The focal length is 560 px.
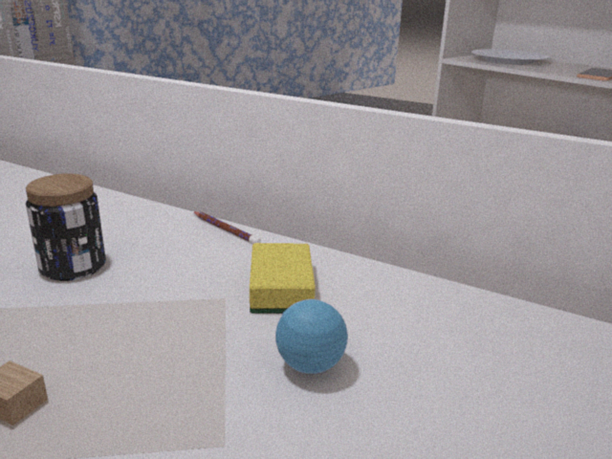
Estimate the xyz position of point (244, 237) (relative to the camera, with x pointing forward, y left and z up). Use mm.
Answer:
(763, 84, -11)

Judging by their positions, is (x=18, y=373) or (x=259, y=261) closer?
(x=18, y=373)

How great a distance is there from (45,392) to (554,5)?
1587 millimetres

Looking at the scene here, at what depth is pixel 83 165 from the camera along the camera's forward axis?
41.29 inches

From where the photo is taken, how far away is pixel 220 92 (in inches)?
32.91

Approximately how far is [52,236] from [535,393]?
0.524 m

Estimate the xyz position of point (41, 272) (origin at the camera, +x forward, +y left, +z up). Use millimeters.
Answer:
(653, 309, -50)

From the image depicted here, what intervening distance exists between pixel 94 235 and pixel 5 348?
0.163 meters

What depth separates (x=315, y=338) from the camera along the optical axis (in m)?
0.481

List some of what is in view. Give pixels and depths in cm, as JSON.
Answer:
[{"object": "pen", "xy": [228, 228], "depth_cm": 78.4}, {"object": "block", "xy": [19, 391], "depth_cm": 44.7}, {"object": "sponge", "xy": [279, 276], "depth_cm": 61.2}, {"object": "ball", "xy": [311, 336], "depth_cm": 48.1}]

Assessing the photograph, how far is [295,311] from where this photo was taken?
0.497m

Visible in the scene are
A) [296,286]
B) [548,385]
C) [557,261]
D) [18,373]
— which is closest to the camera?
[18,373]

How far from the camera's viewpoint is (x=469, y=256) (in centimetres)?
73.5

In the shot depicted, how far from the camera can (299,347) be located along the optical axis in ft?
1.582

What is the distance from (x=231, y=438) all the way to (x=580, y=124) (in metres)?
1.474

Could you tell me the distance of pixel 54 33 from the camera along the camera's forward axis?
6.672 feet

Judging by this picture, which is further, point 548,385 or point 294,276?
point 294,276

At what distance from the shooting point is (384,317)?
60.4 cm
